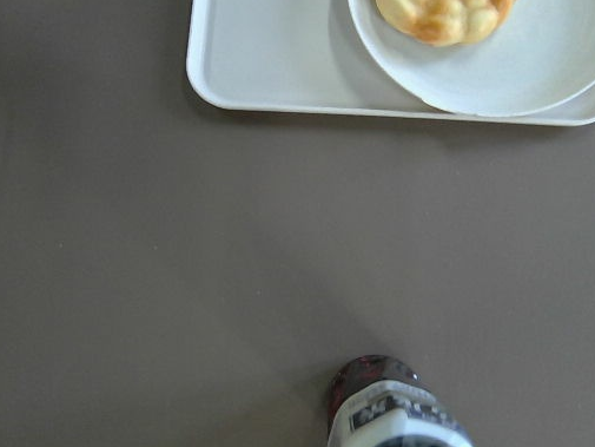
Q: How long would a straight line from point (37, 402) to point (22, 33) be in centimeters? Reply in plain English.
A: Roughly 27.7 centimeters in a straight line.
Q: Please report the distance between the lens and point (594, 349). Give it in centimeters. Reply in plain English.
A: It's about 36.4 centimeters away.
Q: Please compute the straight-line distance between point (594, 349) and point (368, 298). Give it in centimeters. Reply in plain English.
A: Somewhere around 15.1 centimeters.
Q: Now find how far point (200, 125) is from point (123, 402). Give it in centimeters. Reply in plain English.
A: My estimate is 20.2 centimeters.
